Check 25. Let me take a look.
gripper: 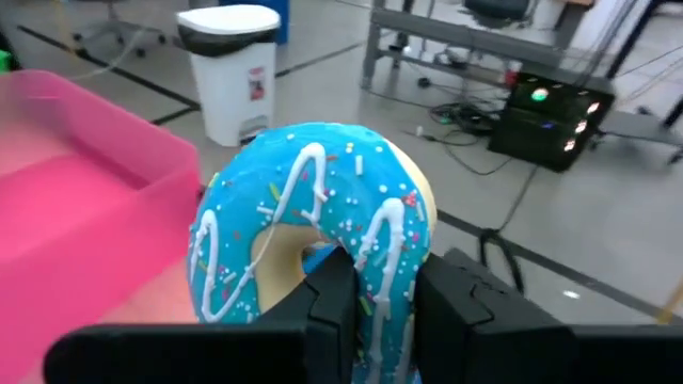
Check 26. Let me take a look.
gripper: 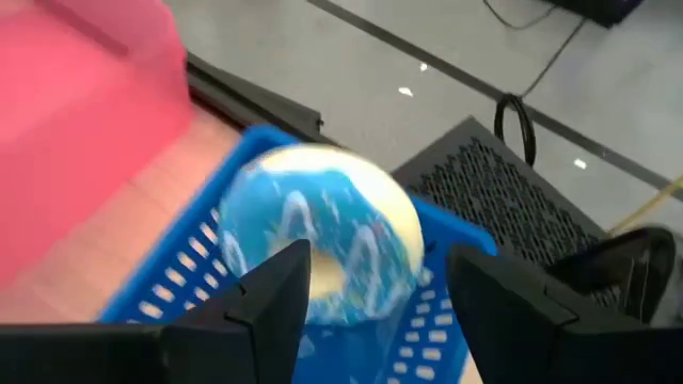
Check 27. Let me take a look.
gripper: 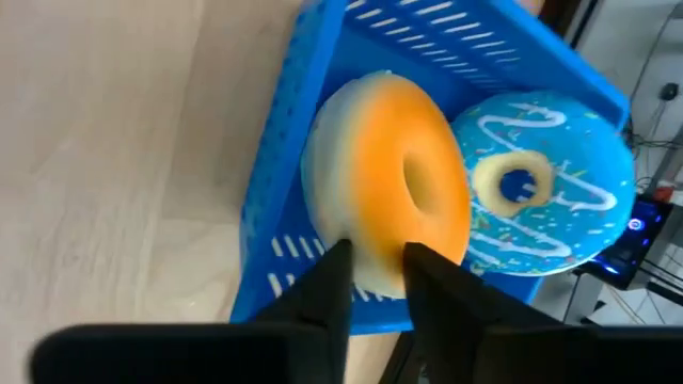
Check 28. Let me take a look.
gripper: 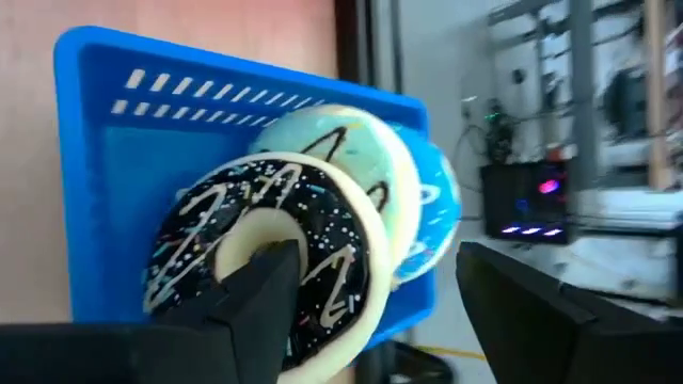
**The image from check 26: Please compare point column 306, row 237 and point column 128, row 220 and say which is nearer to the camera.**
Point column 306, row 237.

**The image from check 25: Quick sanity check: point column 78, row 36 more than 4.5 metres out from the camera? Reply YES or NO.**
NO.

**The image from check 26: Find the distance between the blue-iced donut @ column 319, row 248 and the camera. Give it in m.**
Approx. 0.12 metres.

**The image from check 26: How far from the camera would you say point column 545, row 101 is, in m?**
Approx. 1.43 metres.

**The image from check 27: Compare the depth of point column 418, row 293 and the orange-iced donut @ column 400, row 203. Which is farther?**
The orange-iced donut @ column 400, row 203.

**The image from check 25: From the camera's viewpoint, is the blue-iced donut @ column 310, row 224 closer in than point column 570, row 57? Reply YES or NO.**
YES.

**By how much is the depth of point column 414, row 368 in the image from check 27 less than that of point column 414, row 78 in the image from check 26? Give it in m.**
1.22 metres.

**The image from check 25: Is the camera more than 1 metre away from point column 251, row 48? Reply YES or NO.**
YES.

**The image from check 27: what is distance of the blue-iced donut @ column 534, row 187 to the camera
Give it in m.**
Approx. 0.14 metres.

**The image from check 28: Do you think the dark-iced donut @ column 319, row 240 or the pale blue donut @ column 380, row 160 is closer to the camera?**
The dark-iced donut.

